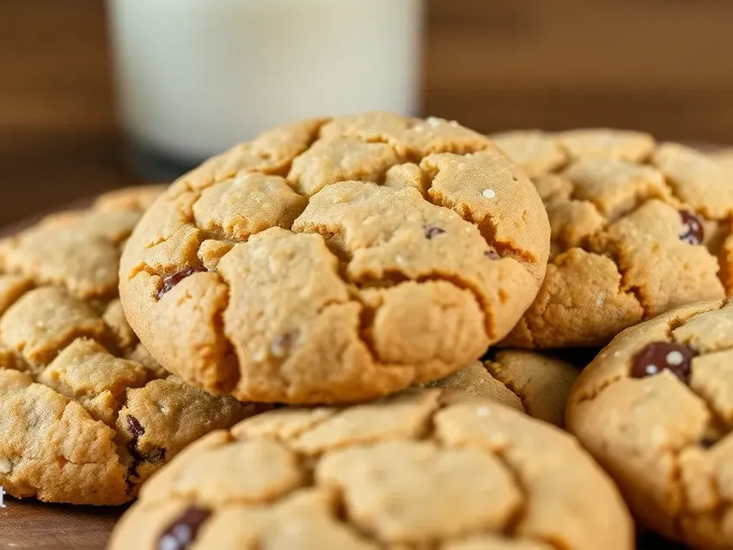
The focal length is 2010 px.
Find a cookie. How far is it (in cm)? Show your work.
Position in the image: (338, 261)
Edges: (124, 300), (544, 219)
Size in the image = √((544 − 124)² + (300 − 219)²) = 428 px
Real size ≈ 7.2 cm
Depth = focal length × real size / size in the image = 2010 × 7.2 / 428 = 33.8 cm
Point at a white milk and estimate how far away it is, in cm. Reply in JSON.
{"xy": [260, 24], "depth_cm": 52.5}
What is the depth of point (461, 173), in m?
0.35
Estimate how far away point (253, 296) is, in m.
0.33
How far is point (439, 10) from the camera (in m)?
0.70
